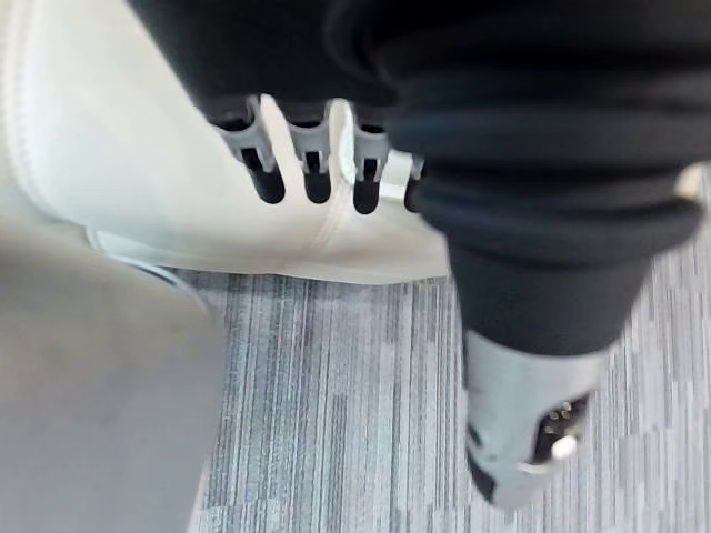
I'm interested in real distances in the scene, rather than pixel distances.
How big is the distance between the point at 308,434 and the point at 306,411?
0.039m

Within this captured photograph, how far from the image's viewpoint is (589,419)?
84.2 centimetres

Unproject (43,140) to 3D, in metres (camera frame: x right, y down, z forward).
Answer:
(-0.146, -0.062, 0.152)

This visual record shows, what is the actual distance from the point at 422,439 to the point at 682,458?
93.0cm

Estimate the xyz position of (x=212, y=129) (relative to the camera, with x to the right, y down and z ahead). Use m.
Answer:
(-0.077, -0.075, 0.172)

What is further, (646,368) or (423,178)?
(646,368)

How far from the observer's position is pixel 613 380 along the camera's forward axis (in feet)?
2.935

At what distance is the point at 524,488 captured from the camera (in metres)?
0.065

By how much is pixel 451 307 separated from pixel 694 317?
39.07 inches

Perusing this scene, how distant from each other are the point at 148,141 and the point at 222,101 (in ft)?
0.367

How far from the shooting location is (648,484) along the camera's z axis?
2.994 ft

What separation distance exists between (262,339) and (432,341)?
0.340 m

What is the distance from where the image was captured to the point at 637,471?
898 millimetres

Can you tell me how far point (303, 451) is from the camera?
56.3 centimetres

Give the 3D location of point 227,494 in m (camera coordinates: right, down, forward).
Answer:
(-0.207, 0.330, 0.507)

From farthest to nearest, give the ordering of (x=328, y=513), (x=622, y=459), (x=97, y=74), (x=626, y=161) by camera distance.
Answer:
(x=622, y=459)
(x=328, y=513)
(x=97, y=74)
(x=626, y=161)

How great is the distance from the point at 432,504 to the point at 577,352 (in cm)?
74.4

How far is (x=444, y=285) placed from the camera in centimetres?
71.4

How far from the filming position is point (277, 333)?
22.08 inches

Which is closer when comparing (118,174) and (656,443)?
(118,174)

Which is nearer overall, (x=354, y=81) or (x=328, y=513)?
(x=354, y=81)

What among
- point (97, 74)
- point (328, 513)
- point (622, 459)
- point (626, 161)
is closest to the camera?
point (626, 161)

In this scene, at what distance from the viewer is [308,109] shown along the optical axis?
0.294 feet
